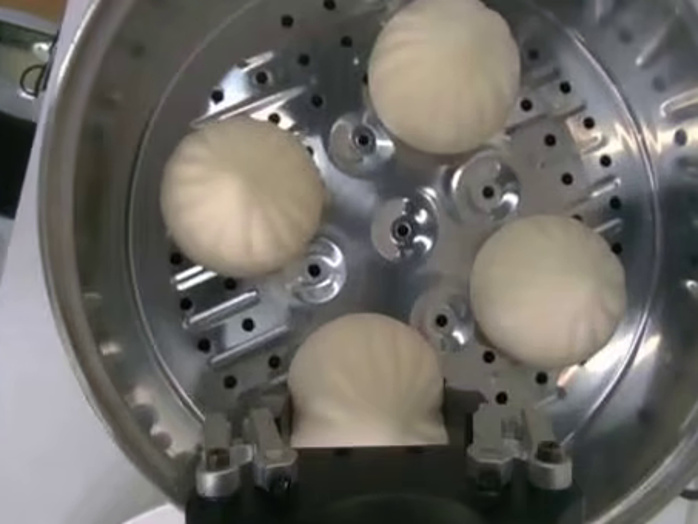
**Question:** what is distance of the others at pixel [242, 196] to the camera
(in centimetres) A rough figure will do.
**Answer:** about 22 cm

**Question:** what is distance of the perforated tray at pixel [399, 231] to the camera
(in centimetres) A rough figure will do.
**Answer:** about 27 cm

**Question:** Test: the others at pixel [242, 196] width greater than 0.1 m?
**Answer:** no

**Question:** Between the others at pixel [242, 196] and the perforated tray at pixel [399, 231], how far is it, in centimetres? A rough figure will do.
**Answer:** about 9 cm

